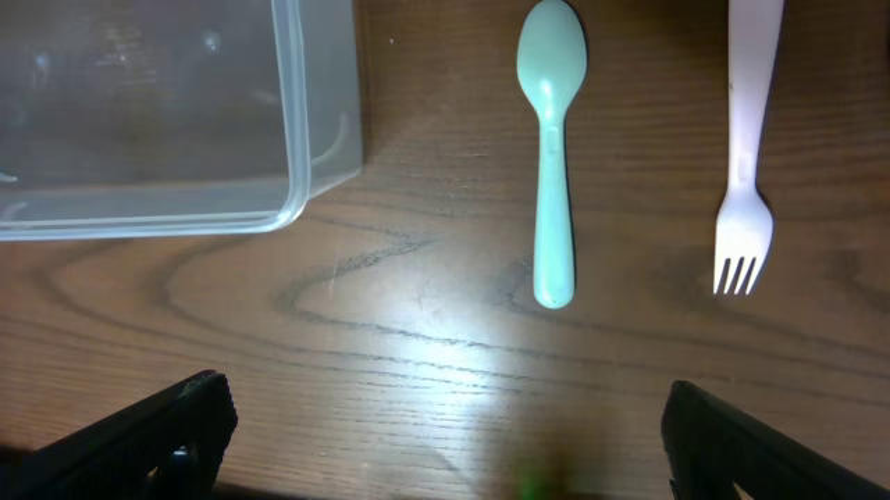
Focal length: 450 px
Which direction along the image's vertical axis must the gripper shift to point at the teal spoon?

Up.

How far away from the fingertips is the container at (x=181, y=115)?

About 262mm.

How far to the left or right of where the gripper is pointing is the fork?

151mm to the right.

In this wrist-cam shot, is the teal spoon on the left or the right side of the fingers?

Right.

What is the depth gap between the gripper fingertips and the fork, along the approach direction only?

About 135mm.

In the approach direction, what's the distance between the fingertips and the teal spoon?

About 164mm.

